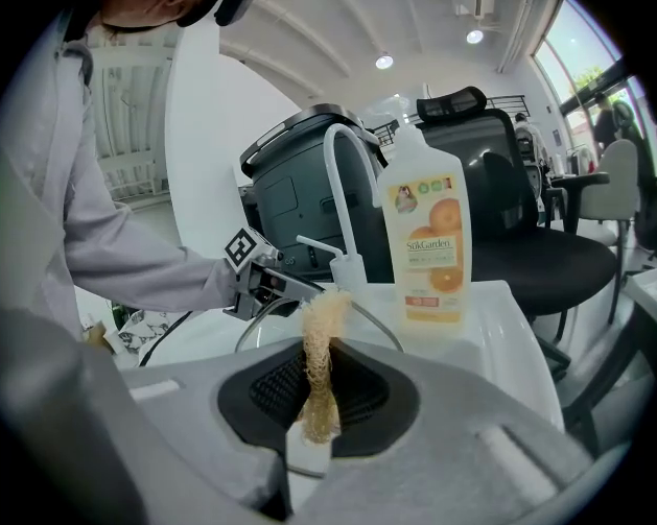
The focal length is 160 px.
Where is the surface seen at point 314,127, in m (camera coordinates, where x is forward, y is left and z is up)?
(0.421, 0.043, 0.443)

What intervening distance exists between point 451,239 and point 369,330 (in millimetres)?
181

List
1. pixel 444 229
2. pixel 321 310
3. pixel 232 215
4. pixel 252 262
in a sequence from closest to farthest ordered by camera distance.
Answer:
pixel 321 310 < pixel 444 229 < pixel 252 262 < pixel 232 215

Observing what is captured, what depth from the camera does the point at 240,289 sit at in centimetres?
22.8

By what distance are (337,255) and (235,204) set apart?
0.527m

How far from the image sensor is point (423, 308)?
185mm

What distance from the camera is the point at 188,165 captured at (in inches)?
15.27

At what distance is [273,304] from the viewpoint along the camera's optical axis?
0.249 m

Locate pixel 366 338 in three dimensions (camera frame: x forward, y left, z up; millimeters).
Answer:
(238, -61, -123)

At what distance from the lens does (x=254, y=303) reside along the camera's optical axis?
0.799ft

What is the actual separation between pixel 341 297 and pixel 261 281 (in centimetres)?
16.5

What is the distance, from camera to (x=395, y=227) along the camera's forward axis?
0.175 metres

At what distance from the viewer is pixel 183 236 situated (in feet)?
1.378

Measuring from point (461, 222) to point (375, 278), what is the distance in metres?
0.407

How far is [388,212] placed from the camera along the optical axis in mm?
173

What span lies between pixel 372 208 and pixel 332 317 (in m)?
0.439

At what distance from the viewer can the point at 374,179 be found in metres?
0.356

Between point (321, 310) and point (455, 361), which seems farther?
point (455, 361)

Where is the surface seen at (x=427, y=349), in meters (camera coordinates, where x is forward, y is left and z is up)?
(0.185, -0.138, -0.121)

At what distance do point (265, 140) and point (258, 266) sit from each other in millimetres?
480

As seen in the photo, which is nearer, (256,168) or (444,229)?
(444,229)

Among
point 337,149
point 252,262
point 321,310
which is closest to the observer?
point 321,310

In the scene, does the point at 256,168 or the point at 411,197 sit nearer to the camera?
the point at 411,197
